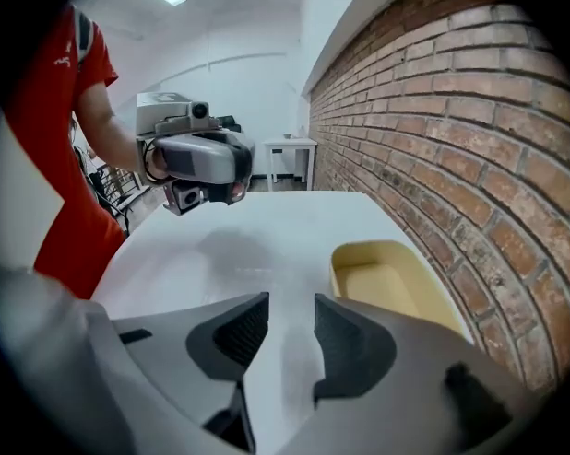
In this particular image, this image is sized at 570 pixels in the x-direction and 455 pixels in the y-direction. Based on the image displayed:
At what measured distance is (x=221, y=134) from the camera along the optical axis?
0.139m

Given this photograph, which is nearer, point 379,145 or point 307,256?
point 307,256

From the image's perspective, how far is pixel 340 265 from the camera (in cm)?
17.5

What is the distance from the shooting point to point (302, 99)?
1658 millimetres

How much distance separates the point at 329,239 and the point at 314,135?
1801mm

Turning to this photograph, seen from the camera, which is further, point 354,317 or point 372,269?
point 372,269

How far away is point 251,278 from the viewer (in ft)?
0.581

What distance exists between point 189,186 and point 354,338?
0.567 ft

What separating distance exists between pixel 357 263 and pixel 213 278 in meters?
0.199

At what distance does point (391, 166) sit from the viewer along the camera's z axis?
0.379 metres

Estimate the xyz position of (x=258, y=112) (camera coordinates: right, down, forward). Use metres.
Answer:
(-0.431, -1.821, 1.829)

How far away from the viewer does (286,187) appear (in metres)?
2.349

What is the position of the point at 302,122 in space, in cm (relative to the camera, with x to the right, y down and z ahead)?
(25.8, -165.2, 188.3)

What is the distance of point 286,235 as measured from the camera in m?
0.240

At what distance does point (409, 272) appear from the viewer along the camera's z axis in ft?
0.464

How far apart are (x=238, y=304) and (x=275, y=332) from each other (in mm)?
82

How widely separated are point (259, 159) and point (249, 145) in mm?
2506

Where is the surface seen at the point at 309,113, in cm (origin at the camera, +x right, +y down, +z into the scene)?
(36.0, -173.9, 175.6)

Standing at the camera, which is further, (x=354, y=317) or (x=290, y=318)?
(x=290, y=318)

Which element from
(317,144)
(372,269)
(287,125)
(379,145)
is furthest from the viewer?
(287,125)

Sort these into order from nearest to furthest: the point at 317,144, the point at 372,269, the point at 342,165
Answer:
the point at 372,269
the point at 342,165
the point at 317,144

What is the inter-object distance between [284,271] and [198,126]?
210mm

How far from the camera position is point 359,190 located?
62.2cm
